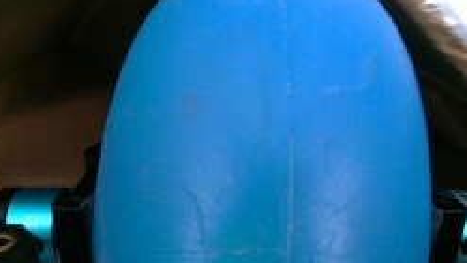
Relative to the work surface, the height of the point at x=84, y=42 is 0 cm.
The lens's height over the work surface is 24 cm.
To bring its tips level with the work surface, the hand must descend 13 cm.
